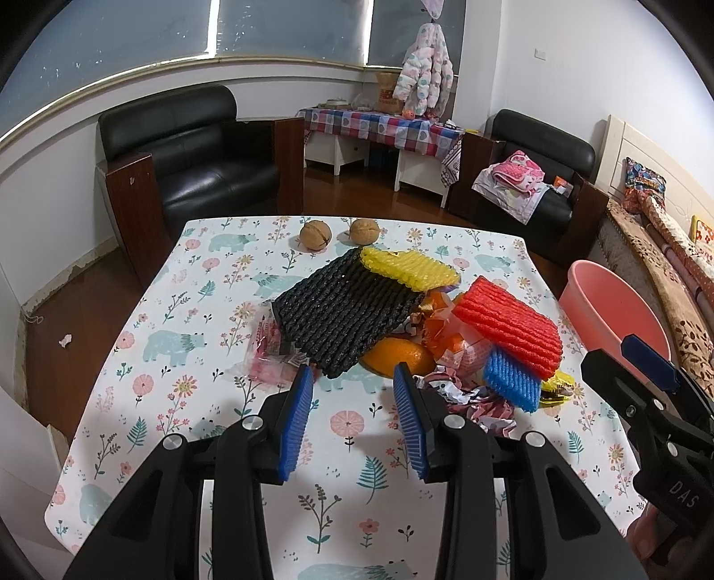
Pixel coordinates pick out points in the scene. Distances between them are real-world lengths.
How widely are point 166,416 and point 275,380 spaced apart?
0.09m

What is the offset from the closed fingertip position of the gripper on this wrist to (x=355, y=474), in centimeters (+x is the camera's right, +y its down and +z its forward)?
(0.1, 7.4, 1.9)

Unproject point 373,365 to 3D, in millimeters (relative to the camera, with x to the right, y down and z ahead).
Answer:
(15, 48, 209)

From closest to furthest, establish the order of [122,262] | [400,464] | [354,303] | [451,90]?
1. [400,464]
2. [354,303]
3. [122,262]
4. [451,90]

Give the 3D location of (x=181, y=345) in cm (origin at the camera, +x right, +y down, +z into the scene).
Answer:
(-15.4, 3.8, 20.9)

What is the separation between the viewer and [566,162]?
1.26 metres

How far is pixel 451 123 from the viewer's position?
1433 millimetres

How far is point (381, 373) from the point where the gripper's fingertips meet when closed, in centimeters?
8.5

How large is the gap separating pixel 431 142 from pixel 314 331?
164.3 centimetres

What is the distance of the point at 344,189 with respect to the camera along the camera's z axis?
5.858 ft

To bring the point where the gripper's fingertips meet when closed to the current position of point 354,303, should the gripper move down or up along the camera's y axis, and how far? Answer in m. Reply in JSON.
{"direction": "up", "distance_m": 0.034}

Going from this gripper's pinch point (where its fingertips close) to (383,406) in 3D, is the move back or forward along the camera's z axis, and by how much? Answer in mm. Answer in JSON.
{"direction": "forward", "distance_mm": 59}

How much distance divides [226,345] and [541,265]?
1.56 metres

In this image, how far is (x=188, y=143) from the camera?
1.01 m

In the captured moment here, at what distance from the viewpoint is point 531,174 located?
3.921 ft

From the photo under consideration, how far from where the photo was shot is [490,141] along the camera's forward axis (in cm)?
118.6

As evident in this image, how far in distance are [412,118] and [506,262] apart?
1610 mm

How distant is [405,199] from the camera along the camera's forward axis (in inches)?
67.62

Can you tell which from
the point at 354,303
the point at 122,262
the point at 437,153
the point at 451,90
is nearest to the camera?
the point at 354,303

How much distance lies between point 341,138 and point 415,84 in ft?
2.30

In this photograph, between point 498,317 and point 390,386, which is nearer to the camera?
point 498,317

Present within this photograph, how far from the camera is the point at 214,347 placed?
0.21 metres

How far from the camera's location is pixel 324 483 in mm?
144

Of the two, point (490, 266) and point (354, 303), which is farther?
point (490, 266)

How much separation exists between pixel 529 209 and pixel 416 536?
1.54m

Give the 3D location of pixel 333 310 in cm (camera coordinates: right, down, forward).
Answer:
(-1.5, 0.5, 19.7)
